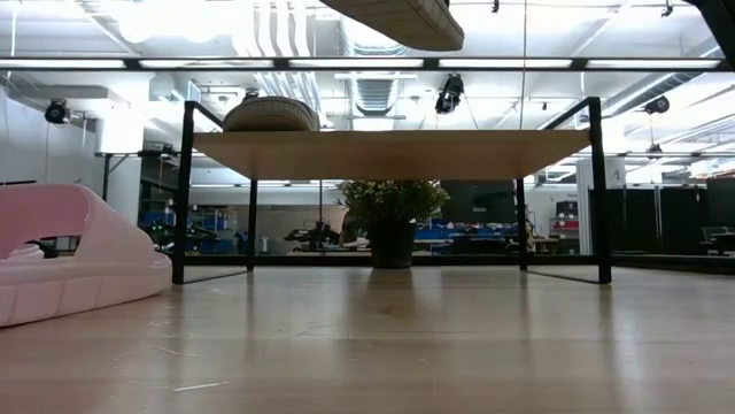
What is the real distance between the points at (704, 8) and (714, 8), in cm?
1.6
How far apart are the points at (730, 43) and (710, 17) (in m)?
0.04
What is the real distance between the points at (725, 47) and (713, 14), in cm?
3.9
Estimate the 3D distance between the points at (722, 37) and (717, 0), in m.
0.04
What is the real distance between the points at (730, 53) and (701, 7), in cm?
6.5
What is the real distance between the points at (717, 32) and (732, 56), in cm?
3.3
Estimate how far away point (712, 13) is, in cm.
41.9
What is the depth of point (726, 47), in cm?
41.8
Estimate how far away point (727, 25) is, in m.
0.41
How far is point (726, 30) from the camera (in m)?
0.41
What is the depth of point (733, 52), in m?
0.41
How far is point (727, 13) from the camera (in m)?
0.40
